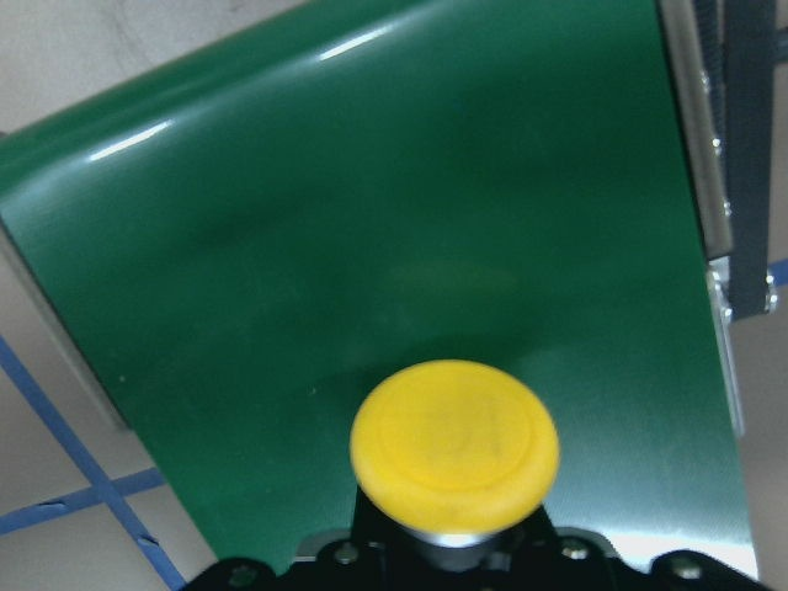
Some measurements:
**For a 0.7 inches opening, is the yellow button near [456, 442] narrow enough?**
No

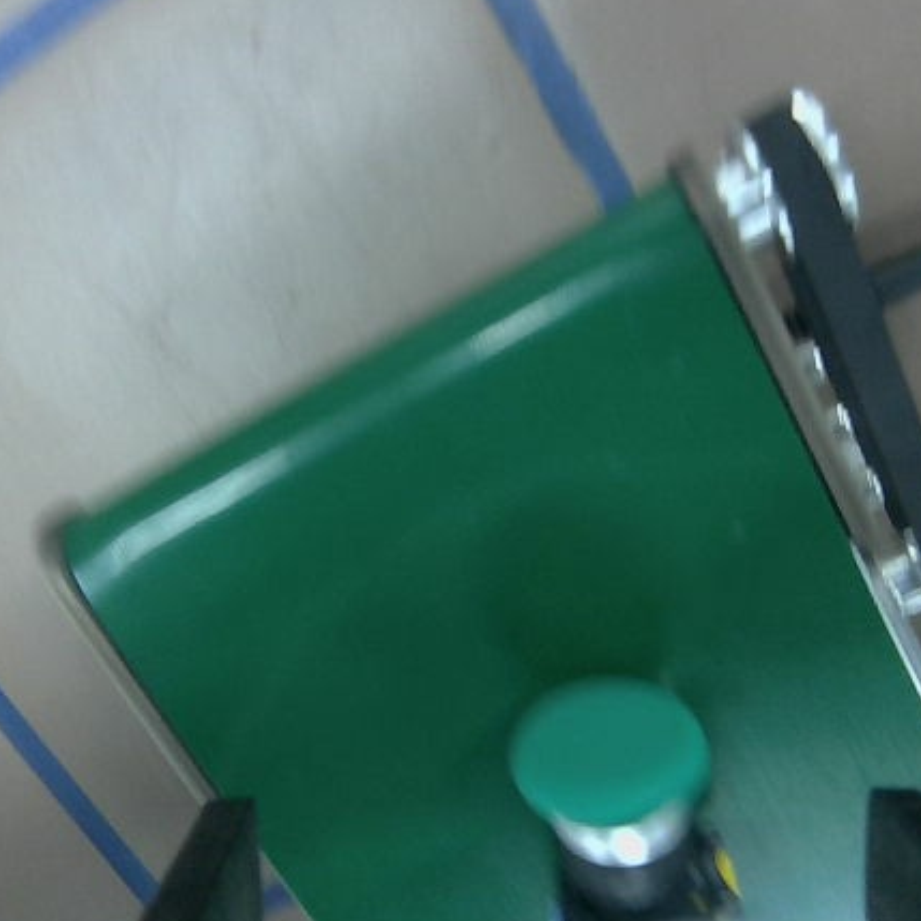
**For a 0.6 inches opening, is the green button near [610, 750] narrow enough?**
No

